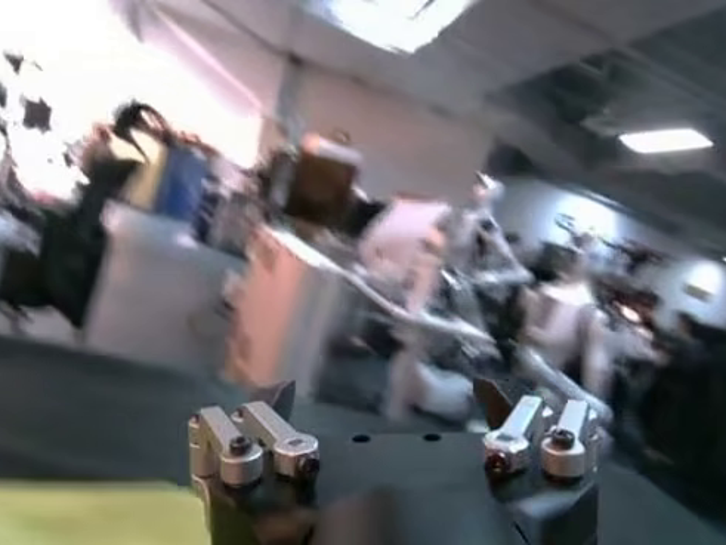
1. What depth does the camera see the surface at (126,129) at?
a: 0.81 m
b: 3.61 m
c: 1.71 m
c: 1.71 m
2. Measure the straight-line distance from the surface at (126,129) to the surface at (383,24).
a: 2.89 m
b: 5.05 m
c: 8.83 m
b: 5.05 m
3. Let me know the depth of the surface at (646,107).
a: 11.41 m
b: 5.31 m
b: 5.31 m
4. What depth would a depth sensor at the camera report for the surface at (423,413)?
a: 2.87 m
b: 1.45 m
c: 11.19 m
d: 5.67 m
a: 2.87 m
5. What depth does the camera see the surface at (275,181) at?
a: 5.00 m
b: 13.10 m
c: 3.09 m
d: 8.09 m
c: 3.09 m
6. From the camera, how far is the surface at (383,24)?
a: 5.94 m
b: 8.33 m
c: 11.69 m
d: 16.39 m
a: 5.94 m
